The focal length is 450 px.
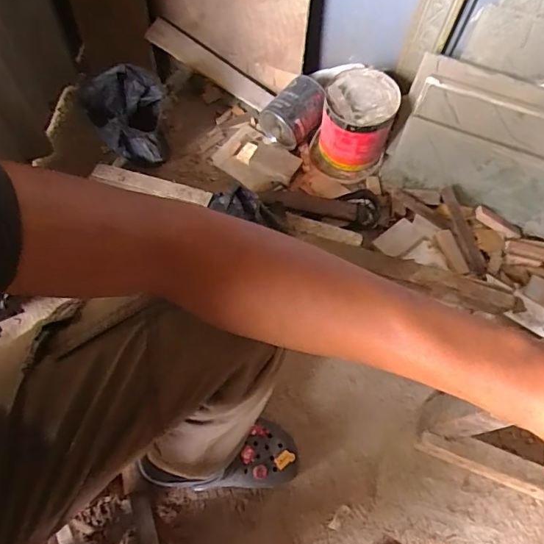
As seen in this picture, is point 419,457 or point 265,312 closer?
point 265,312

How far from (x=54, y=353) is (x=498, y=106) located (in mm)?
905

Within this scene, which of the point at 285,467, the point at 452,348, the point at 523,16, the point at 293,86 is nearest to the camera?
the point at 452,348

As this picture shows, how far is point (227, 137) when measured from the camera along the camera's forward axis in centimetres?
104.2

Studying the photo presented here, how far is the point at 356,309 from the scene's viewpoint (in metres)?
0.290

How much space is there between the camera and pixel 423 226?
95.4 centimetres

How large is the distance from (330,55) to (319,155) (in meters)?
0.242

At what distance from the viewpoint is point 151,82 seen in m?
0.855

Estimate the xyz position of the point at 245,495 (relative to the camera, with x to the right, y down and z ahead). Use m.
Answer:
(-0.043, 0.364, 0.739)

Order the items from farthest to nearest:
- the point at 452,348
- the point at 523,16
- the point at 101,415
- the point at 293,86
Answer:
the point at 293,86 → the point at 523,16 → the point at 101,415 → the point at 452,348

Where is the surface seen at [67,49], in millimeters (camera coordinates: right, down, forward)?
(-532, -578, 1147)

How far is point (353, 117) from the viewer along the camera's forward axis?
88.4 centimetres

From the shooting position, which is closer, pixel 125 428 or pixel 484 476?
pixel 125 428

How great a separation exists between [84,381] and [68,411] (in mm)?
30

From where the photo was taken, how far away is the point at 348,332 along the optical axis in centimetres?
29.4

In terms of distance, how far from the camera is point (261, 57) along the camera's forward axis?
41.65 inches

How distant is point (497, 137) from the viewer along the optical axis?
2.980ft

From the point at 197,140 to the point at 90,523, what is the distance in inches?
30.57

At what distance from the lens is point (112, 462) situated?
378 mm

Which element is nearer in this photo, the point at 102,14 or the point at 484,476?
the point at 484,476

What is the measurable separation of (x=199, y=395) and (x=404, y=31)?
0.894 meters

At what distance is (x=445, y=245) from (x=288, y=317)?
29.23 inches

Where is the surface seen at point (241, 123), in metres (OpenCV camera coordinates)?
(-0.073, -0.353, 1.062)
